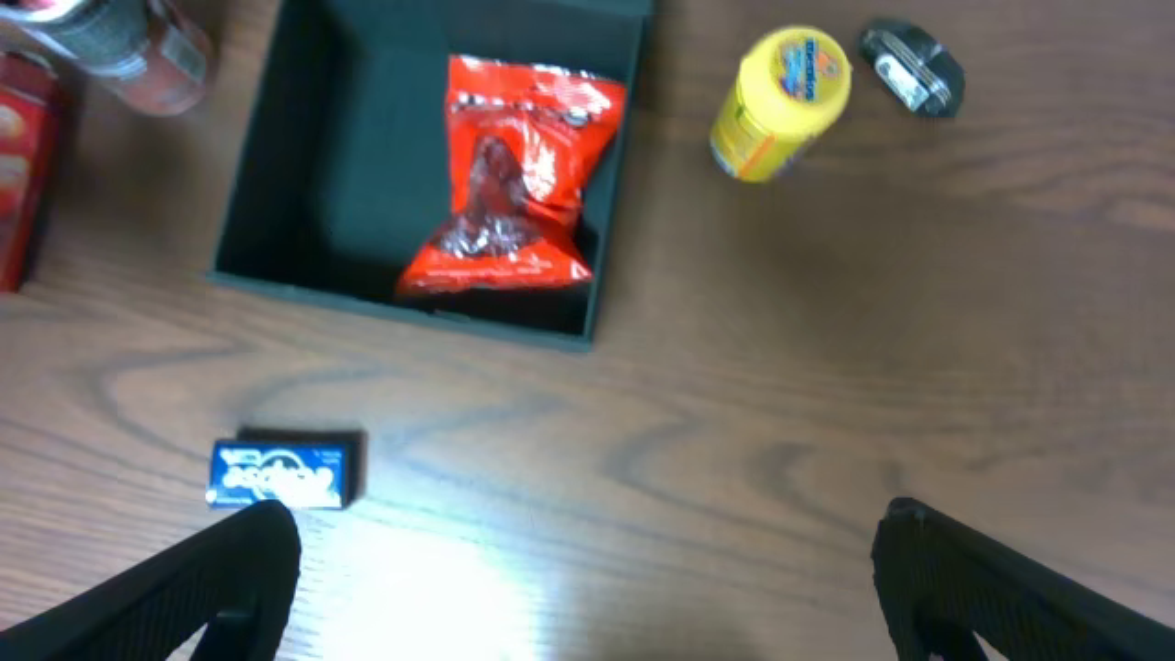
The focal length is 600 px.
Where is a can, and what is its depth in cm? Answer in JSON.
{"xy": [784, 103], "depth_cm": 30.0}
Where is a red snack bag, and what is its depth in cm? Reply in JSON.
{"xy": [537, 116], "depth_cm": 34.8}
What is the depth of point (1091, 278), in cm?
38.7
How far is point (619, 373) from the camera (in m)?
0.374
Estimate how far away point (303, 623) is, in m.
0.352
